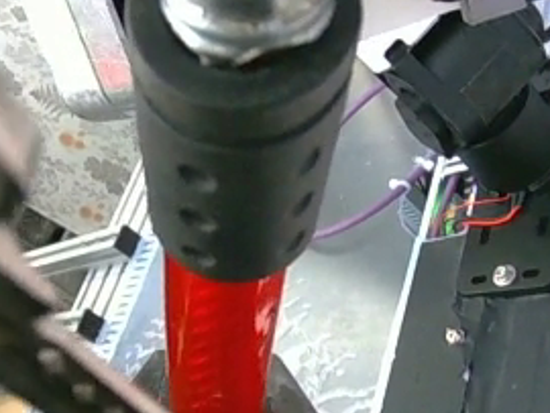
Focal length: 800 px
- the point at <119, 316> behind the point at <221, 84> (depth) (inches): 28.9
- depth of the point at <520, 230> (inches): 20.4
- the point at <119, 163> or the point at <121, 308> farther away: point at <119, 163>
- dist the point at <198, 373> to the point at <119, 163> (inches): 88.2
- the point at <520, 230> distance from the point at <121, 308> (inches): 17.2
- more distant: the point at <367, 182> or the point at <198, 373>: point at <367, 182>
- the point at <119, 316> → the point at <221, 84> length (inches): 29.9
